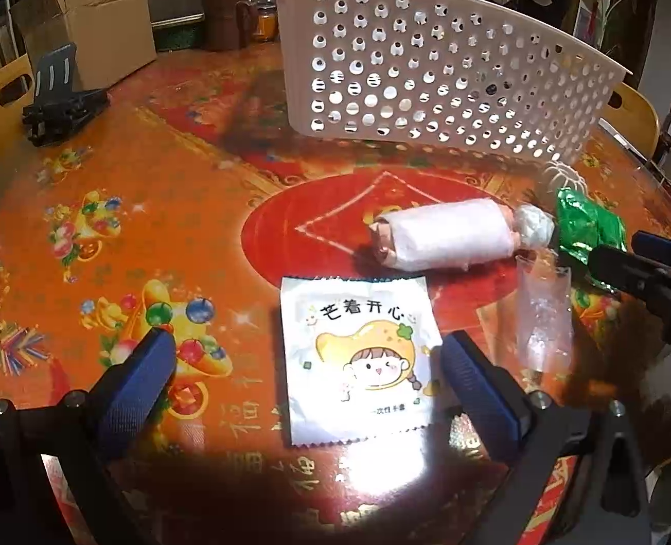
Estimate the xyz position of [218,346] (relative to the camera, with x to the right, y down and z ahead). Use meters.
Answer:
(-0.047, 0.031, 0.122)

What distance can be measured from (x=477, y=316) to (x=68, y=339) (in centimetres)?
19.7

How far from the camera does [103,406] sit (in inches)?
2.42

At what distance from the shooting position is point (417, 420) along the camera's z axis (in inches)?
4.14

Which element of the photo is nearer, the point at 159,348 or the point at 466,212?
the point at 159,348

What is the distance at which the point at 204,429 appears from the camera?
3.95 inches

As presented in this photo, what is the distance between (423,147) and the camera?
0.230 m

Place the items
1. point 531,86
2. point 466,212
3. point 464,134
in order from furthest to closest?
point 464,134
point 531,86
point 466,212

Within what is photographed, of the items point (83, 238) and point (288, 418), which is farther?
point (83, 238)

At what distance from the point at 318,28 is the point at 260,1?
0.504 meters

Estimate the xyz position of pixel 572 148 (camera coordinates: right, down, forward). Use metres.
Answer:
(0.212, -0.099, 0.204)

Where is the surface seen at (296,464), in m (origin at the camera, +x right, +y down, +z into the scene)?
(-0.012, 0.069, 0.097)

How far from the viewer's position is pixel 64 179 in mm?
183

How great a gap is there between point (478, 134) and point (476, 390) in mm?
187

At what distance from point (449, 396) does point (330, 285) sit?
0.066 meters

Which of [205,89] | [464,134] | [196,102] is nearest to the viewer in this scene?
[464,134]

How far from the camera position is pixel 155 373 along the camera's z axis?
0.302 ft

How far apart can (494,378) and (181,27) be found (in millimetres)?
689

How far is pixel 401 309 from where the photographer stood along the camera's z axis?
12.7cm

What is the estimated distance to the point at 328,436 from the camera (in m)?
0.099

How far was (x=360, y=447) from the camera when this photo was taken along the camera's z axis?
0.103 meters

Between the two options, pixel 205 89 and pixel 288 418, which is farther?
pixel 205 89

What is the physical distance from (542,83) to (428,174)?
11.4cm
